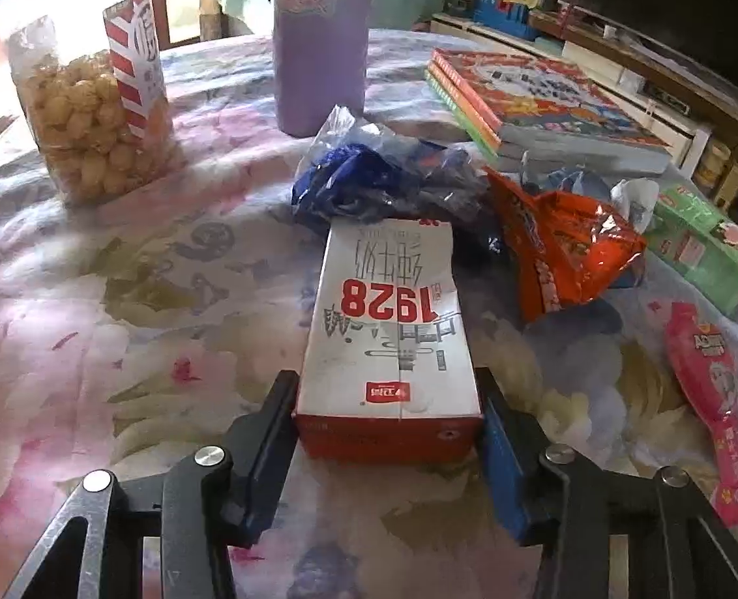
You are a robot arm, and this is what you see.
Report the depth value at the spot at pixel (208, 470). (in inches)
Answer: 2.9 inches
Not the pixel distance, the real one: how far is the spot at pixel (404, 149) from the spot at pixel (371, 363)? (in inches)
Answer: 3.4 inches
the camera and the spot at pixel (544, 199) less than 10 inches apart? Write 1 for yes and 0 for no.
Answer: 1
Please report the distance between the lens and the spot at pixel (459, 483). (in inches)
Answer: 4.4 inches
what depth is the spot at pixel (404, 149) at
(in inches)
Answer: 5.9 inches
